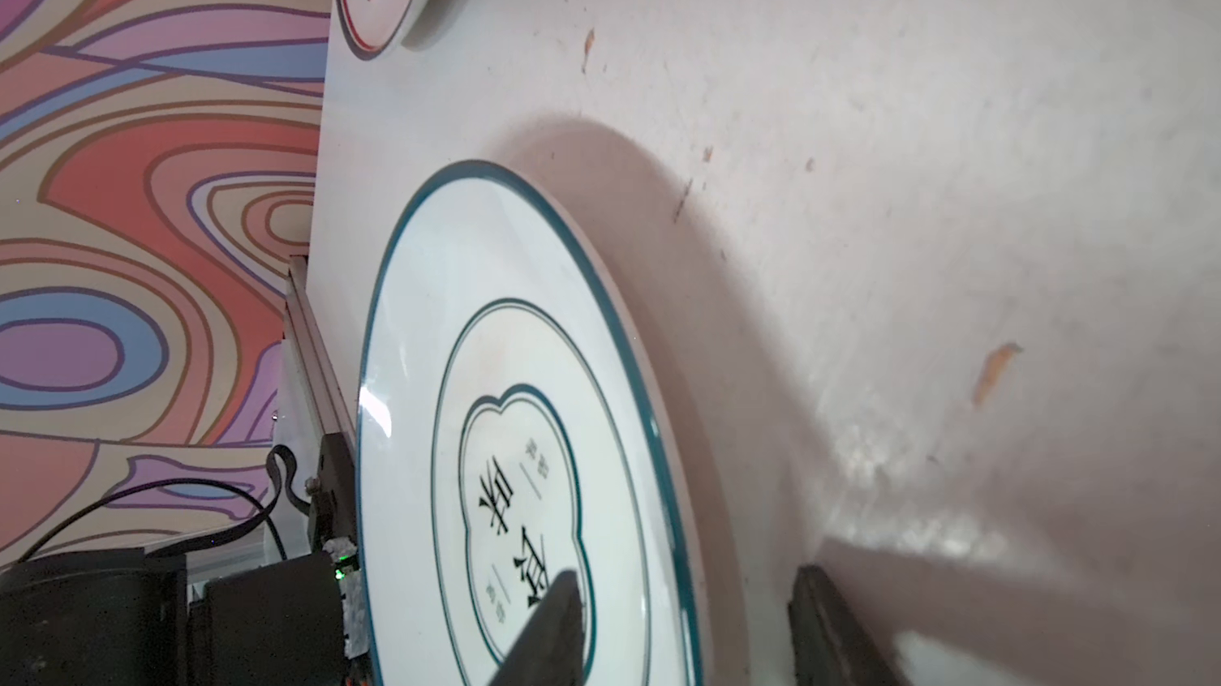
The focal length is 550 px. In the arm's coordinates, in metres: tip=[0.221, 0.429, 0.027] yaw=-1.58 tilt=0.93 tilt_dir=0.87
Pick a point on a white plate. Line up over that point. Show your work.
White plate: pixel (518, 456)
Spot straight below the gripper: (713, 604)
Gap right in the image ≈ -0.089 m
Gap up in the image ≈ 0.008 m
Image right, in the arm's axes = (cos(yaw), sin(yaw)) = (cos(-1.58), sin(-1.58)) = (-0.009, -1.000)
Image up, in the arm's axes = (-sin(yaw), cos(yaw)) = (1.000, -0.009)
Move = gap right * image right + gap up * image up = -0.089 * (-0.009, -1.000) + 0.008 * (1.000, -0.009) = (0.009, 0.089) m
New position = tip + move = (0.221, 0.429) + (0.009, 0.089) = (0.230, 0.518) m
Length of the move = sqrt(0.009^2 + 0.089^2) = 0.089 m
Lined up before moving (within 0.02 m)? 0.089 >= 0.02, so no
